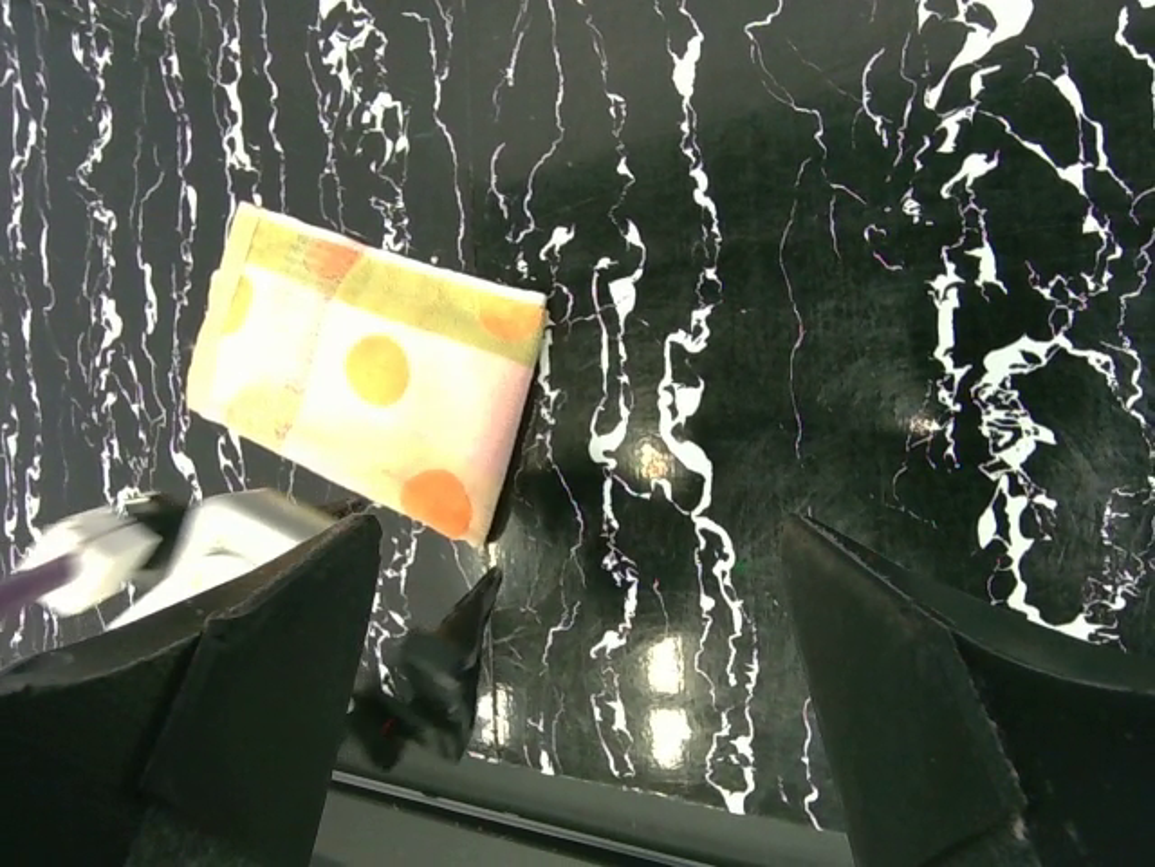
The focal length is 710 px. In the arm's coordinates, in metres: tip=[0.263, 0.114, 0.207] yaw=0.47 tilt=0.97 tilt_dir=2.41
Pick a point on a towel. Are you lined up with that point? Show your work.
Towel: at (379, 369)
Spot straight below the gripper: (782, 483)
Error right in the picture ~ -0.221 m
Error up in the picture ~ 0.062 m
Picture right, in the arm's axes = (cos(yaw), sin(yaw)) = (cos(0.47), sin(0.47)) = (0.892, 0.453)
Picture up, in the arm's axes = (-sin(yaw), cos(yaw)) = (-0.453, 0.892)
Move = error right * picture right + error up * picture up = -0.221 * (0.892, 0.453) + 0.062 * (-0.453, 0.892) = (-0.225, -0.045) m
Target = tip + move = (0.263, 0.114) + (-0.225, -0.045) = (0.038, 0.069) m
Distance to move = sqrt((-0.225)**2 + (-0.045)**2) = 0.229 m
Lined up (within 0.02 m)? 0.229 >= 0.02, so no
